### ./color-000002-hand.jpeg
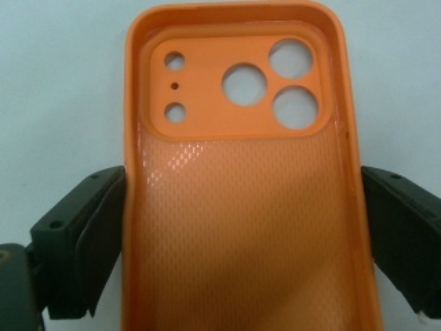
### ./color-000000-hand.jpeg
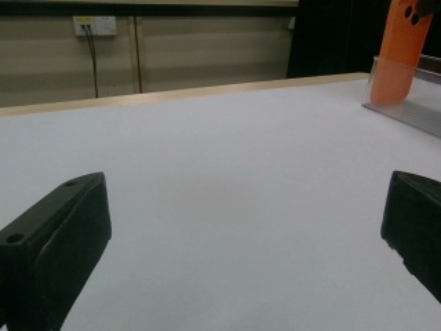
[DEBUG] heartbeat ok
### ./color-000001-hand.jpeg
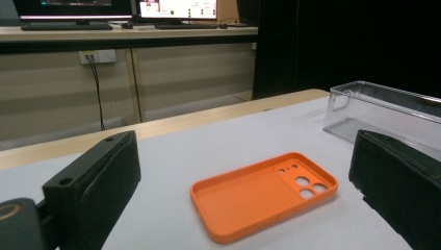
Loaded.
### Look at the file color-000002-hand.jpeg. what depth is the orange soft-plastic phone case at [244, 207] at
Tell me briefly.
Roughly 9.1 centimetres.

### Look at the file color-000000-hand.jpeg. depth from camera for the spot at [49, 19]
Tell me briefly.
About 120.0 centimetres from the camera.

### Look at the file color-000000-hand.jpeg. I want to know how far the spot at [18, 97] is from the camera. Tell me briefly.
127.8 centimetres or so.

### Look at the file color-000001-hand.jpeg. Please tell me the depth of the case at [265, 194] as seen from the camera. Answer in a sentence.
The depth is 24.5 centimetres.

